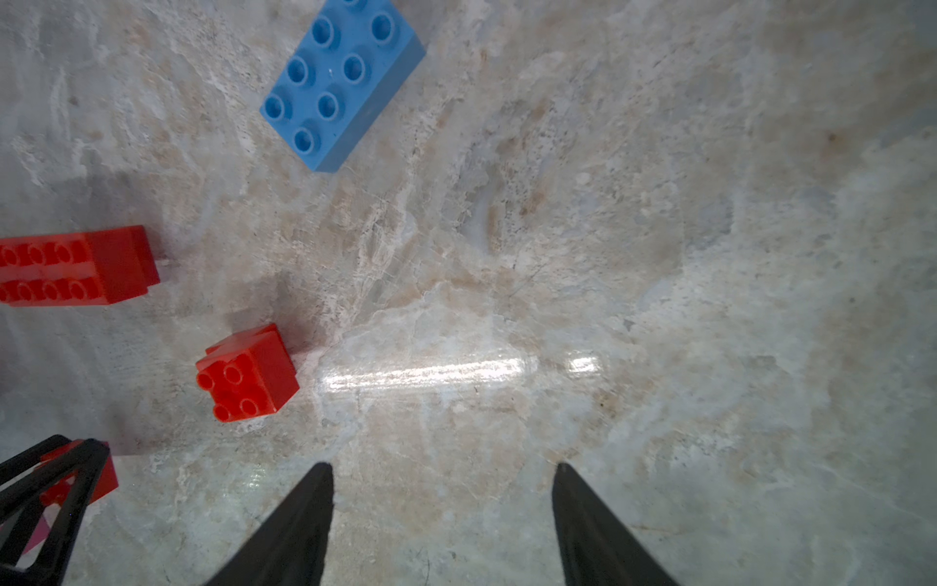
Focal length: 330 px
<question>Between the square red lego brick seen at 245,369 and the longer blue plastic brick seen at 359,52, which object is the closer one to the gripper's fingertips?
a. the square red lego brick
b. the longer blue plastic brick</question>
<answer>a.</answer>
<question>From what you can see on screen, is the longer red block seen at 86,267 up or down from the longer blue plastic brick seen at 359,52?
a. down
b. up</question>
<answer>a.</answer>
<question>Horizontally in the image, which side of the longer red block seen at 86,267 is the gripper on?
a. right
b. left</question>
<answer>a.</answer>
